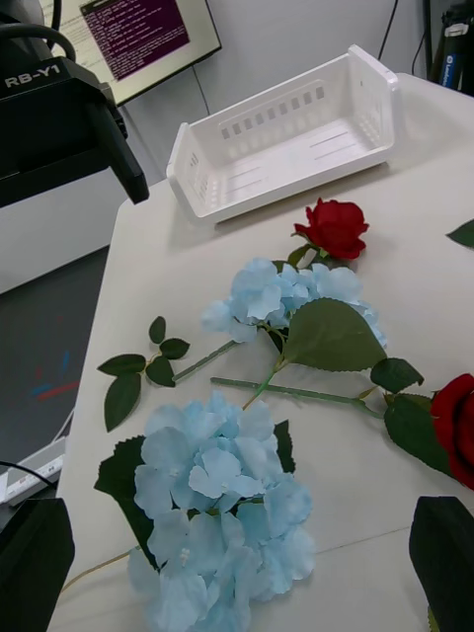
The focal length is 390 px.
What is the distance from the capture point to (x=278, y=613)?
271 millimetres

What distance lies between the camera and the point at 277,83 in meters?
2.029

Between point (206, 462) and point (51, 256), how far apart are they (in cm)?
271.1

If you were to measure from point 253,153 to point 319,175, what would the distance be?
0.271 meters

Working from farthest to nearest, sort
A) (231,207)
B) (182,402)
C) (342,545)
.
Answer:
(231,207) > (182,402) > (342,545)

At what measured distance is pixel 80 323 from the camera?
2.211 metres

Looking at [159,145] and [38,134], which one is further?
[159,145]

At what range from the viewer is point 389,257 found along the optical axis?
0.471 metres

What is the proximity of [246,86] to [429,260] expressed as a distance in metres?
1.963

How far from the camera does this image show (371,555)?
272 mm

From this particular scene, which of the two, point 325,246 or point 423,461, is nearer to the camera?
point 423,461

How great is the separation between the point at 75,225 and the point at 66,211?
10.5 centimetres

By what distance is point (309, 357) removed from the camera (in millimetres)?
378

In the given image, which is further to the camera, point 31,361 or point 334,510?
point 31,361

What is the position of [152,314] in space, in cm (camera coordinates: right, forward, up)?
(-11.9, 58.4, 0.4)

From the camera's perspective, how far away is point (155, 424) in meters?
0.280

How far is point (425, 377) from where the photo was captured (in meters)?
0.348

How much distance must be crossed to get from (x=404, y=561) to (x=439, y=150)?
0.568 meters

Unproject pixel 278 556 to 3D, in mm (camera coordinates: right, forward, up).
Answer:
(34, 281, -175)

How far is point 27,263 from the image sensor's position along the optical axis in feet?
8.651

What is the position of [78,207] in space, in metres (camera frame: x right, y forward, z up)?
(-0.960, 2.419, 0.686)

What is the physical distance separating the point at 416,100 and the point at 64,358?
6.229 feet

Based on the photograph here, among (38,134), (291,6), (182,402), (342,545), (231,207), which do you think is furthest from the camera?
(291,6)
